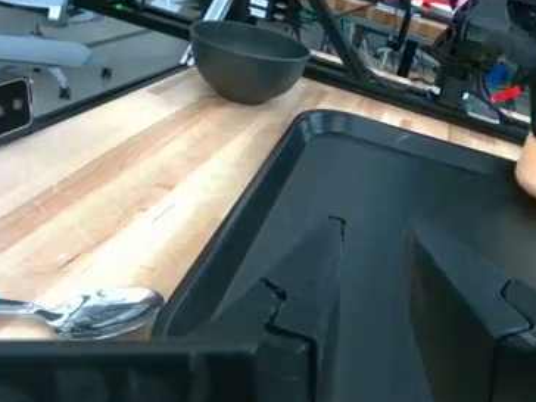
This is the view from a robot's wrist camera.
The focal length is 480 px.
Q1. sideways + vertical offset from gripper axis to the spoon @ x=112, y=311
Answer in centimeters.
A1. Left by 13.1 cm and down by 10.8 cm.

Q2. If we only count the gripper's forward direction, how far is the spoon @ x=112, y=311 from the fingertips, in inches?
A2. 4.6 in.

